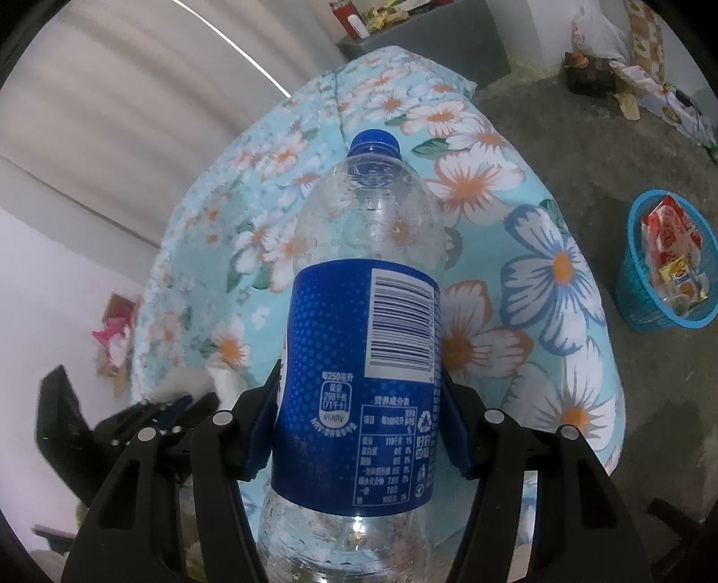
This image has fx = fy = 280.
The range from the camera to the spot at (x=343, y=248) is 3.9 inches.
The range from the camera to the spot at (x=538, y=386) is 3.6 inches.
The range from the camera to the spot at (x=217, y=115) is 32.0 inches.
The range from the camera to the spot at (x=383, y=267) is 3.7 inches.
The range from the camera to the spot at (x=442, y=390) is 3.7 inches.
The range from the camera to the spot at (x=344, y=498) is 2.7 inches.
